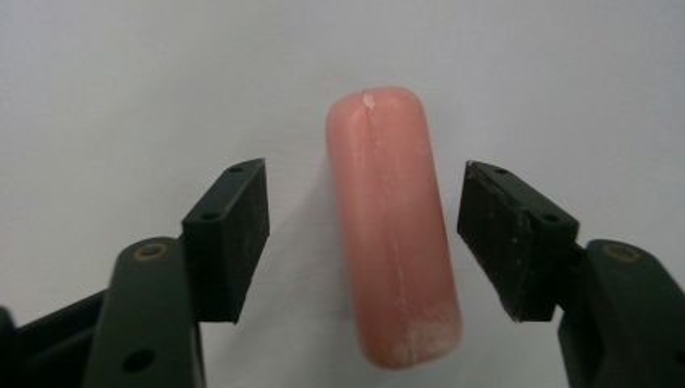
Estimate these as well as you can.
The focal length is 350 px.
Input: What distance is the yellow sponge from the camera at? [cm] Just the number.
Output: not in the image
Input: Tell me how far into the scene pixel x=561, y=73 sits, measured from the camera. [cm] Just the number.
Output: 16
